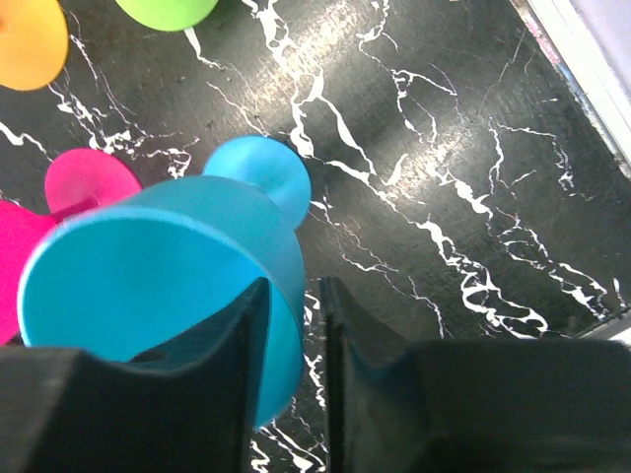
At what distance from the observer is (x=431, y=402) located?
38 mm

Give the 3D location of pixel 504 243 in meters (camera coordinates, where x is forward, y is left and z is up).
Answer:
(0.269, -0.131, -0.003)

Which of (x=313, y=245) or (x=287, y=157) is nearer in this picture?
(x=287, y=157)

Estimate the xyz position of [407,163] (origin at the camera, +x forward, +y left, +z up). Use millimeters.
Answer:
(253, -60, 50)

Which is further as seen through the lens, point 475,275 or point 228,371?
point 475,275

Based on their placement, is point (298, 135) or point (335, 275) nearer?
point (298, 135)

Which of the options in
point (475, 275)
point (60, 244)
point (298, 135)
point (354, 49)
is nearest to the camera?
point (60, 244)

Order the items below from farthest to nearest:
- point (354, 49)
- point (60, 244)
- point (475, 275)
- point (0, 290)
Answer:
point (475, 275) → point (354, 49) → point (0, 290) → point (60, 244)

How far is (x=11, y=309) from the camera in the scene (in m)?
0.181

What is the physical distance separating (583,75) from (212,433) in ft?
0.887

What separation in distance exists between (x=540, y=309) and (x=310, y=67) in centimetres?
23.8

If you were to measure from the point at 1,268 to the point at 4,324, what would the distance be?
27 mm

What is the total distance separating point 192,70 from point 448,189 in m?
0.181

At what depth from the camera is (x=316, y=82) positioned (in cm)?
23.9

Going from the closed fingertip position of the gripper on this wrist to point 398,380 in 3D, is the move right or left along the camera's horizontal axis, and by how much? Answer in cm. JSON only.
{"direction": "right", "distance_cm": 1.7}

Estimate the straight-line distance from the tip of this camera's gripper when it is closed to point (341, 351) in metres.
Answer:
0.069

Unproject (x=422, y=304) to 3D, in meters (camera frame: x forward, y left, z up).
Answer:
(0.292, -0.080, -0.049)

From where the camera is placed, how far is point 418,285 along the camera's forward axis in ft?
0.940

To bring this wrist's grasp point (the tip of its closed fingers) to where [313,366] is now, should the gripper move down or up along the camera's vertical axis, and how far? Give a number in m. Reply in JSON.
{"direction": "down", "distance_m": 0.088}

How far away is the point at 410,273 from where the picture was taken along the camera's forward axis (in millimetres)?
283

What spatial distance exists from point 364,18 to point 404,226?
13.2 cm

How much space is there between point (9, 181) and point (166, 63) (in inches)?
5.96

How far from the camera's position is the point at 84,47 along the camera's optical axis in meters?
0.241

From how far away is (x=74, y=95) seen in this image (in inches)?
9.93

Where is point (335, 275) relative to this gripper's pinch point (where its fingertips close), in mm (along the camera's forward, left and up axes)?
(139, -23, -9)

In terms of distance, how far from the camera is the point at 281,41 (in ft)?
0.760

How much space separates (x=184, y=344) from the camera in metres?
0.081
